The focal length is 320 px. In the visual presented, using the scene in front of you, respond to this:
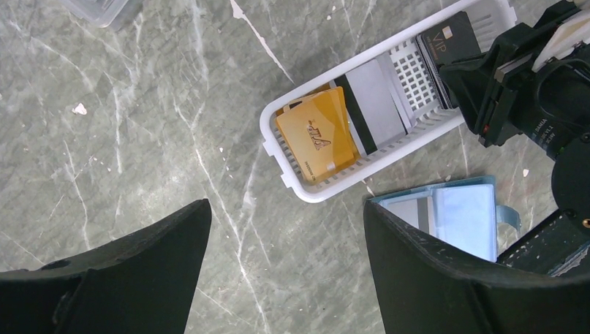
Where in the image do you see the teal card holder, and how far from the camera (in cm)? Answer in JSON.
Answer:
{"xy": [458, 220], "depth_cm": 36.4}

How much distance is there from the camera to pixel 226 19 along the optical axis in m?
0.308

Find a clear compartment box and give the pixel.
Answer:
(99, 4)

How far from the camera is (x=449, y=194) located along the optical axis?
1.180 ft

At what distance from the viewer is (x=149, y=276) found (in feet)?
0.291

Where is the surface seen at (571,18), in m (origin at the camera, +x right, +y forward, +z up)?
(0.171, 0.192, 0.092)

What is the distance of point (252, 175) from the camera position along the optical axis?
0.337 m

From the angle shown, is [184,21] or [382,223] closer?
[382,223]

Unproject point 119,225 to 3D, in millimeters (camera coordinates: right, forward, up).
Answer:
(-181, 325, -60)

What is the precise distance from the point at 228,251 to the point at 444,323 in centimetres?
30.6

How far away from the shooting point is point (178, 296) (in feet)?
0.363

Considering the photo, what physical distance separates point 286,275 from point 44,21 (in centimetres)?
34.4

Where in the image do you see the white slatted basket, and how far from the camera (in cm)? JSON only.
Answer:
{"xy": [270, 139], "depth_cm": 29.1}

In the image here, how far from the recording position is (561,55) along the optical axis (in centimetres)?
19.9

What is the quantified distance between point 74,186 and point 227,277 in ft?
0.594

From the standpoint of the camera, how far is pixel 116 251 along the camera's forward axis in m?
0.085

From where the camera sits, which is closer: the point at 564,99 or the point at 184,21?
the point at 564,99

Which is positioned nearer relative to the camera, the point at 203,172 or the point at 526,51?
the point at 526,51

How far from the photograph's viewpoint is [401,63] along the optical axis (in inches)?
12.78

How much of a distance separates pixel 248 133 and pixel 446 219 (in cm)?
24.9

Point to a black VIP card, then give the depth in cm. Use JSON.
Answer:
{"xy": [451, 40], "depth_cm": 32.5}
